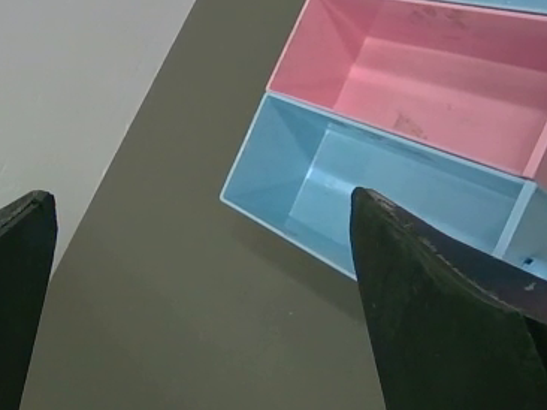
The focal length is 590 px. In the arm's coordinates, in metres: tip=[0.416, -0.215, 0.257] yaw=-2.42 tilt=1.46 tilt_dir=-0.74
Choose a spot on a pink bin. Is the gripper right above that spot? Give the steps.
Pink bin: pixel (492, 87)
Spot straight below the gripper: (519, 339)
Error right in the image: about 0.023 m (as if seen from straight overhead; perspective puts the point's pixel left of the landing spot)
Error up in the image: about 0.137 m
Image right, in the arm's axes = (cos(yaw), sin(yaw)) = (cos(-2.42), sin(-2.42)) = (-0.751, -0.661)
Image up, in the arm's axes = (-sin(yaw), cos(yaw)) = (0.661, -0.751)
Move = error right * image right + error up * image up = 0.023 * (-0.751, -0.661) + 0.137 * (0.661, -0.751) = (0.073, -0.118) m
Target = tip + move = (0.416, -0.215) + (0.073, -0.118) = (0.489, -0.333) m
Distance to move = sqrt(0.073^2 + (-0.118)^2) = 0.139 m
Lined up (within 0.02 m)? 0.139 >= 0.02, so no
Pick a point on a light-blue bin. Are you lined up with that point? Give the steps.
Light-blue bin: pixel (302, 159)
Spot straight below the gripper: (519, 339)
Error right in the image: about -0.102 m
Error up in the image: about 0.129 m
Image right, in the arm's axes = (cos(yaw), sin(yaw)) = (cos(-2.42), sin(-2.42)) = (-0.751, -0.661)
Image up, in the arm's axes = (-sin(yaw), cos(yaw)) = (0.661, -0.751)
Move = error right * image right + error up * image up = -0.102 * (-0.751, -0.661) + 0.129 * (0.661, -0.751) = (0.162, -0.029) m
Target = tip + move = (0.416, -0.215) + (0.162, -0.029) = (0.578, -0.244) m
Distance to move = sqrt(0.162^2 + (-0.029)^2) = 0.165 m
Lined up (within 0.02 m)? 0.165 >= 0.02, so no
